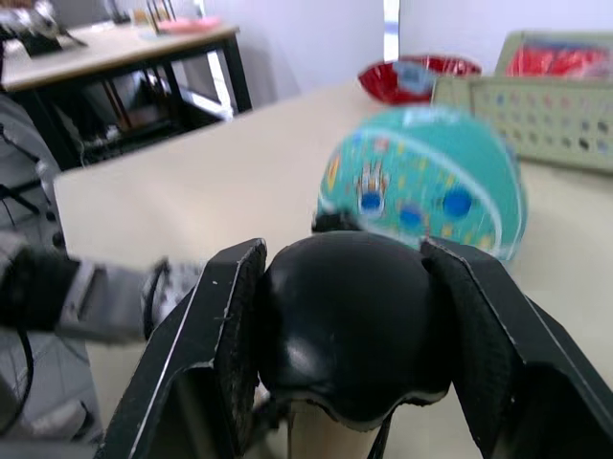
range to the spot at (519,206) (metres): 0.245
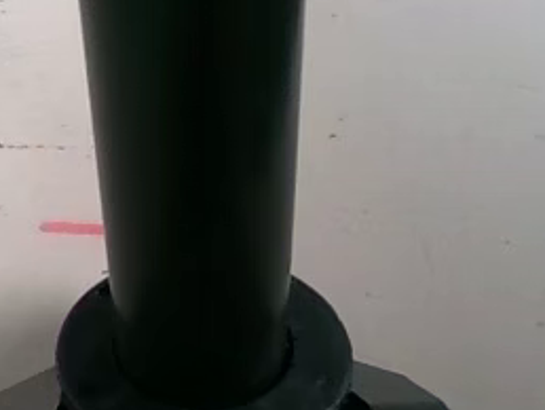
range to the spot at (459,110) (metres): 0.161
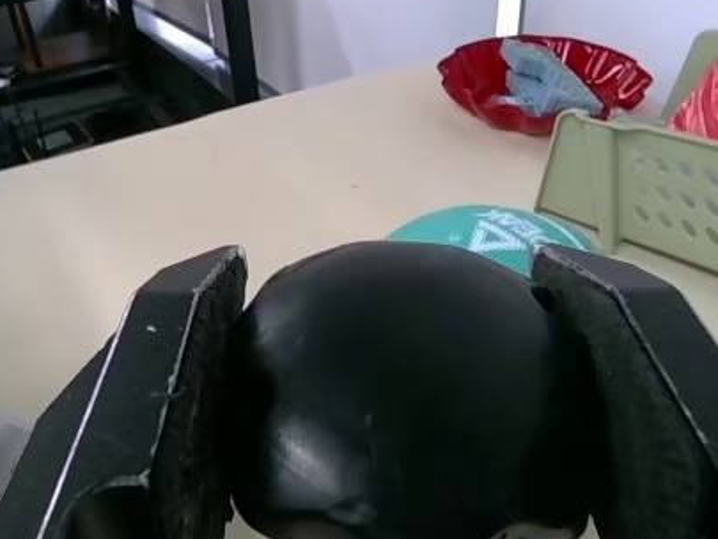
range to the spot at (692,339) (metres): 0.070
